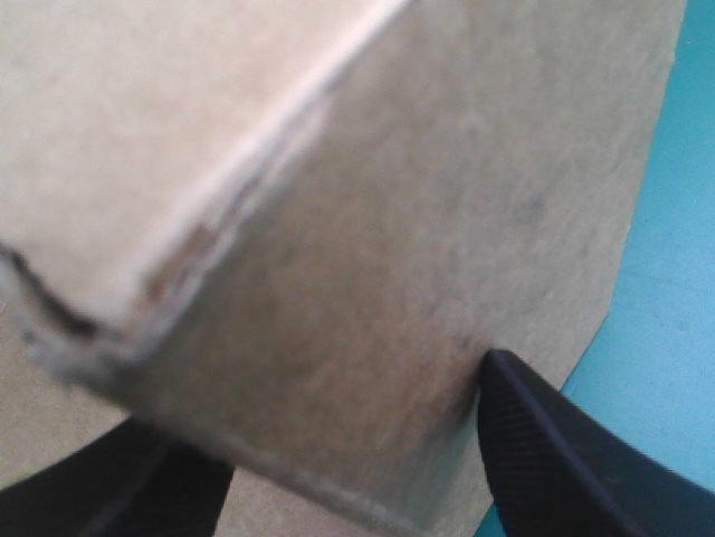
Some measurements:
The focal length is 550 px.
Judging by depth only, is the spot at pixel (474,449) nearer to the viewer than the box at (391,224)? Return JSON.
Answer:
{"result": false}
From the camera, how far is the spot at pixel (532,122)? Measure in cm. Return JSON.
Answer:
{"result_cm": 8.7}
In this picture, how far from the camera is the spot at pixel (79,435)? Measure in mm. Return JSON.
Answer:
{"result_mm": 267}
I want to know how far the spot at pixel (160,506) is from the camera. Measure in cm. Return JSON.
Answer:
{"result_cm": 7.5}
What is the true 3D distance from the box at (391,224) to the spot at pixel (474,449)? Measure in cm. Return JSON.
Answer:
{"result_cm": 9.7}
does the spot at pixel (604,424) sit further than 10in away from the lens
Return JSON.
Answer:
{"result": false}
